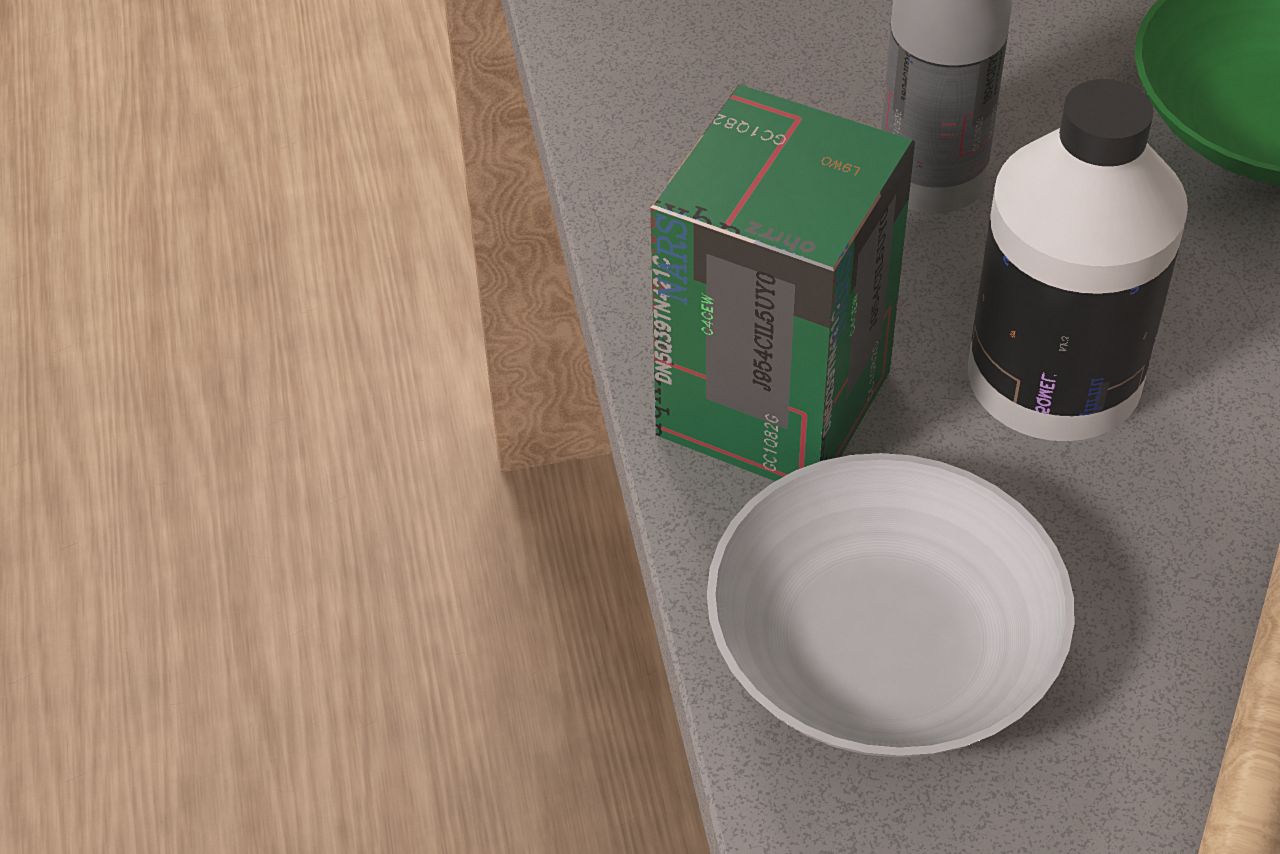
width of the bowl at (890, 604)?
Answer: 4.9 inches
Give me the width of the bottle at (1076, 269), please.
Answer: 2.6 inches
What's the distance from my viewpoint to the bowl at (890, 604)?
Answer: 29.4 inches
